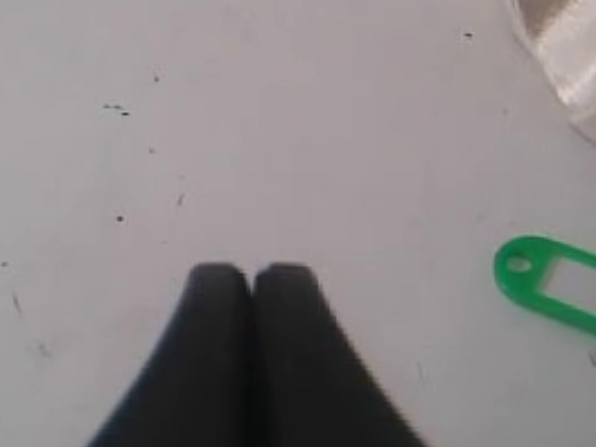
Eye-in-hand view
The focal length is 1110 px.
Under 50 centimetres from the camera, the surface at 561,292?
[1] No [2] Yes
2
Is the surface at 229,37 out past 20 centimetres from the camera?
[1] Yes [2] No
1
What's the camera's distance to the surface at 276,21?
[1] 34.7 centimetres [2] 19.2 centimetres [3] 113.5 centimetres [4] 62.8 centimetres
1
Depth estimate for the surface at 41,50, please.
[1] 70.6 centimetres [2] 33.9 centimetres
2
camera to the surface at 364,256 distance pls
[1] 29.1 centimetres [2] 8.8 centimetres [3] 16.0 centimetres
1
